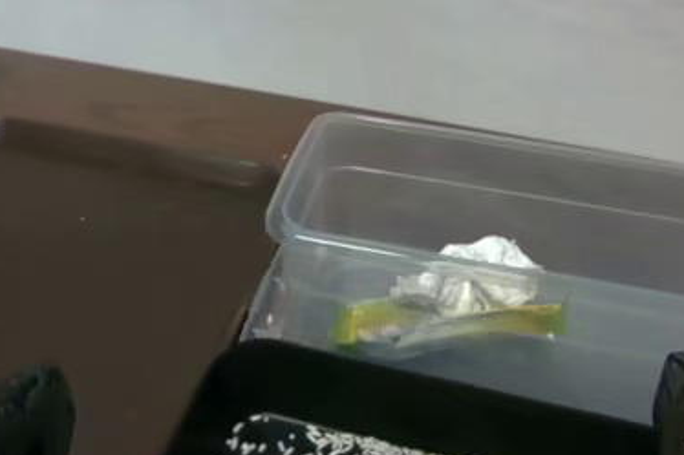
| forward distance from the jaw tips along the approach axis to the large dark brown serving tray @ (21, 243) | 25.1 cm |
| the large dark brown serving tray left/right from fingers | left 20.9 cm |
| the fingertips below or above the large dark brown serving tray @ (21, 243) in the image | below |
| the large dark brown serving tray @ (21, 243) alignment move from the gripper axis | left 20.9 cm, down 11.2 cm |
